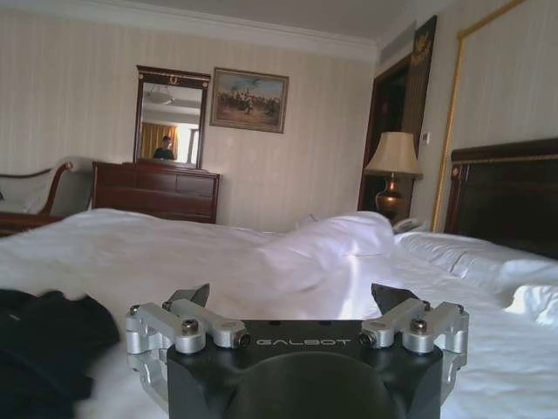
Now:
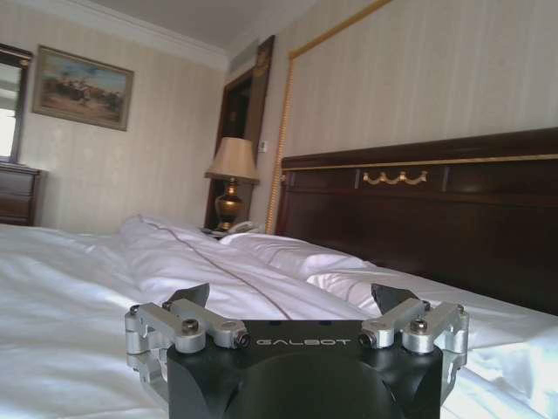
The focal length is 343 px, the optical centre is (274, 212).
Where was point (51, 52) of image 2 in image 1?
[223, 72]
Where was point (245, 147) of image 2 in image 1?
[406, 141]
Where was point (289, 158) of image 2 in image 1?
[460, 150]
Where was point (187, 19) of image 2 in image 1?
[338, 17]
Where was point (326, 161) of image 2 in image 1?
[515, 152]
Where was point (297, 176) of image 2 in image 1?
[473, 170]
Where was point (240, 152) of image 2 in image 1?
[401, 146]
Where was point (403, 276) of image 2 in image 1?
out of view
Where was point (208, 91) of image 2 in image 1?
[358, 85]
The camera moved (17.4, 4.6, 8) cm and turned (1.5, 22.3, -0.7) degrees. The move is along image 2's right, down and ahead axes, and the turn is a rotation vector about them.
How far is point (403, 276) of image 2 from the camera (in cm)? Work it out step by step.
Match in image 1: out of view, so can't triangulate
Depth by eye ≈ 116.3 cm
